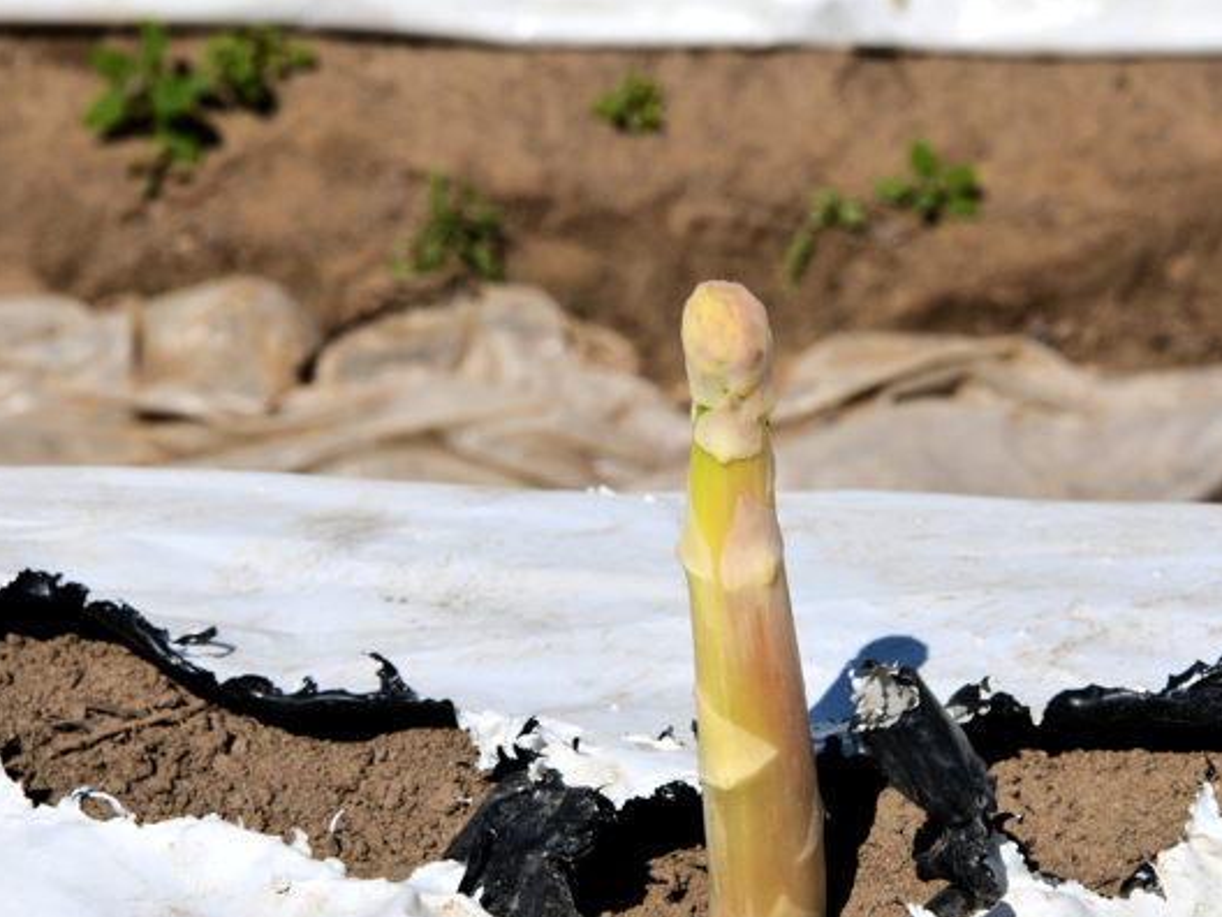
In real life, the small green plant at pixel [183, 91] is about 0.119 m long.
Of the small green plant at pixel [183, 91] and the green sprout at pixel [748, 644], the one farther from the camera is the small green plant.
